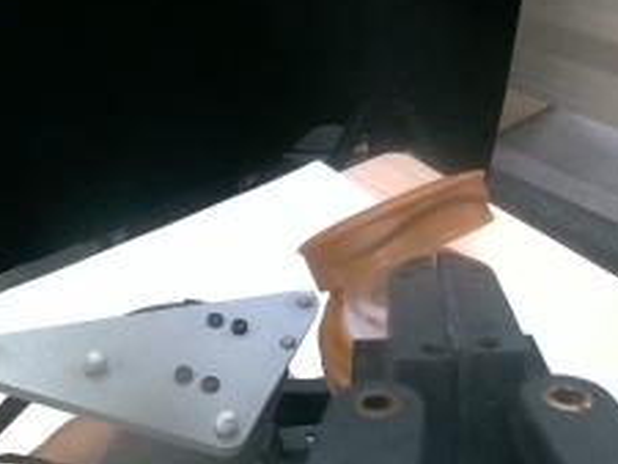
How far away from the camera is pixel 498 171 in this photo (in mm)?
1862

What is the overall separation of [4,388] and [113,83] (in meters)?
0.884

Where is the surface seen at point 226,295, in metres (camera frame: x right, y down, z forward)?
(-0.063, 0.050, 0.478)

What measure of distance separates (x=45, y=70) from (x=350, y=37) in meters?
0.524

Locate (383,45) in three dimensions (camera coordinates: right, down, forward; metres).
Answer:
(0.145, -0.357, 1.157)

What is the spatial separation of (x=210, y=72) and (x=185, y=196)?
22.7cm

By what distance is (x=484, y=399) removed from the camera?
0.256 ft

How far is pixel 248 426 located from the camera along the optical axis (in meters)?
0.132

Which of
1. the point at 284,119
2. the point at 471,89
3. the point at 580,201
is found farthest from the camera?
the point at 580,201

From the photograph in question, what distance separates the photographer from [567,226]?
161.6cm

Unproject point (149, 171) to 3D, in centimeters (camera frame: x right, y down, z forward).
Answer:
(-26.3, -10.0, 105.0)

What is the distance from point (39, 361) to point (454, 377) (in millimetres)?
95

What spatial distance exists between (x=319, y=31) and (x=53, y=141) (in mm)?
482

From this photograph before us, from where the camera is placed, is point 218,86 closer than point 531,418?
No

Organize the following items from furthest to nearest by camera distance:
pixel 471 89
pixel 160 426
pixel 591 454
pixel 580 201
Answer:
pixel 580 201, pixel 471 89, pixel 160 426, pixel 591 454

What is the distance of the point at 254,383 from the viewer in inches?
5.57

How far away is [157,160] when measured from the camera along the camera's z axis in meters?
1.049

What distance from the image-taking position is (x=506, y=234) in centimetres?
53.8

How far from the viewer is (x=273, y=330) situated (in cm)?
15.5

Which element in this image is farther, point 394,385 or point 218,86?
point 218,86

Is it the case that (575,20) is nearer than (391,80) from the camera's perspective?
No

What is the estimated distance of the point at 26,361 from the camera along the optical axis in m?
0.132

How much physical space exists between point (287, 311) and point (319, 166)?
465 millimetres
